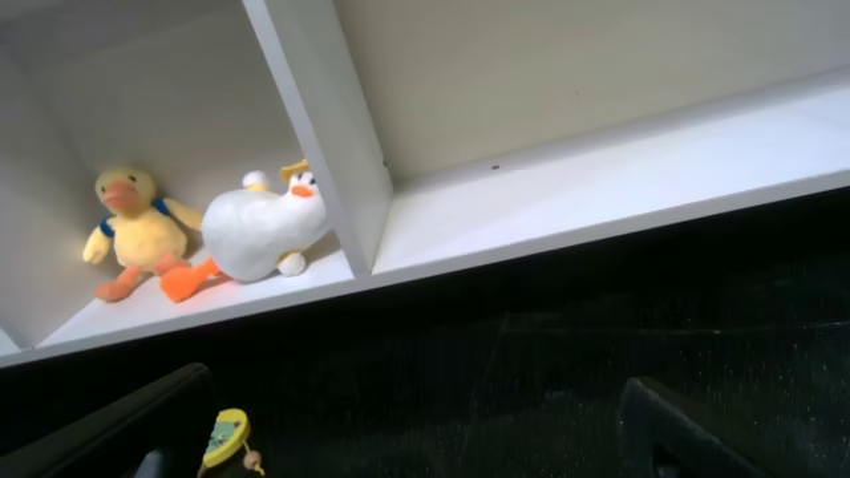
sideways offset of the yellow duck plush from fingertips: 279 mm to the left.
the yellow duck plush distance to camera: 427 mm.
